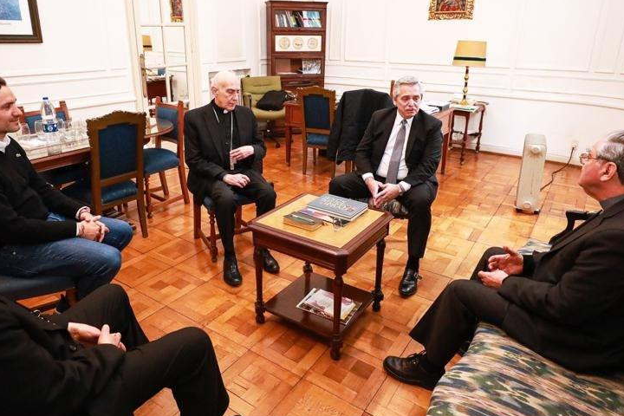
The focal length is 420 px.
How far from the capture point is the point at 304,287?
236 centimetres

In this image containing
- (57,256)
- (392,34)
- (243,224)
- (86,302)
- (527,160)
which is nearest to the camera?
(86,302)

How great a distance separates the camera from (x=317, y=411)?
5.77ft

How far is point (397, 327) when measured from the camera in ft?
7.42

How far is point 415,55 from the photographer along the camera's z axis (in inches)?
216

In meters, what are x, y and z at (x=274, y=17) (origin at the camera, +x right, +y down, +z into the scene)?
(-0.52, -2.58, 5.56)

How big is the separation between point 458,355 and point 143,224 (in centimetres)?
219

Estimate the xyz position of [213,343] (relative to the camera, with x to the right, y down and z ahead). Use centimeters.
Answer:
(-49, 66, 210)

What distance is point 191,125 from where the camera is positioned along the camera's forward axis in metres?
2.66

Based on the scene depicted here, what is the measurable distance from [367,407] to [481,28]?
4.65 metres

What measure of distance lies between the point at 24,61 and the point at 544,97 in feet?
17.4

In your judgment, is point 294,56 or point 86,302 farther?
point 294,56

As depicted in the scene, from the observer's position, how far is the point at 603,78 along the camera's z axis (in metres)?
4.55

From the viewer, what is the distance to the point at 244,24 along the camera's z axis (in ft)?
18.4

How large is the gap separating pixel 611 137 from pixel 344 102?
2.34m

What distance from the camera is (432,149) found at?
267cm

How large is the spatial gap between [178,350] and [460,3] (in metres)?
5.15

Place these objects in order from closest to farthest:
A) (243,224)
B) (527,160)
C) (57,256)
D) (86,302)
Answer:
(86,302) → (57,256) → (243,224) → (527,160)

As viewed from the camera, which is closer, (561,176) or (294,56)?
(561,176)

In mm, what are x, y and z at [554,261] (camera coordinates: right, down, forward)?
(841, 181, 1592)

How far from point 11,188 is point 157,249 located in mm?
1300

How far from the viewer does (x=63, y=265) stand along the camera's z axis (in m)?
1.74
